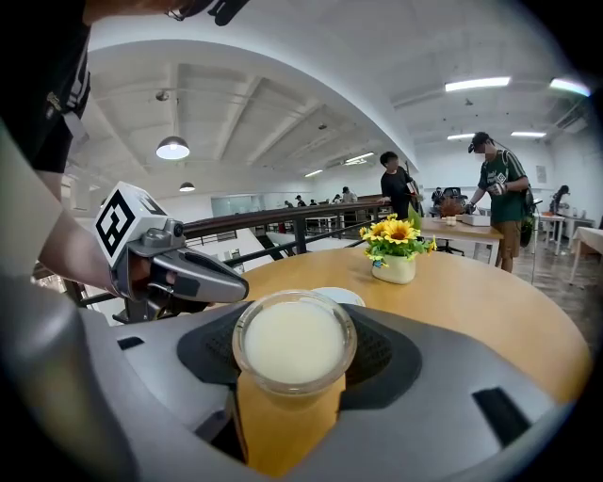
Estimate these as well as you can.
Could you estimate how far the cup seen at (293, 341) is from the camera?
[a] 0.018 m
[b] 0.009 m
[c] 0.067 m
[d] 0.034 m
c
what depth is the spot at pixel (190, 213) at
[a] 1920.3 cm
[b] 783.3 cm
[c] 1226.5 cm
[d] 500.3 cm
d
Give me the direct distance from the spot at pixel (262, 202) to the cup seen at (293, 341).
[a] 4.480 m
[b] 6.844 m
b
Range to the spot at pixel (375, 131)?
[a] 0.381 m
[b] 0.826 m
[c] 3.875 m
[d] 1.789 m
d
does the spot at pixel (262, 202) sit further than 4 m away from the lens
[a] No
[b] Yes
b
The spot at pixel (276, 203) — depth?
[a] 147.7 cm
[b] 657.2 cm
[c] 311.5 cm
b
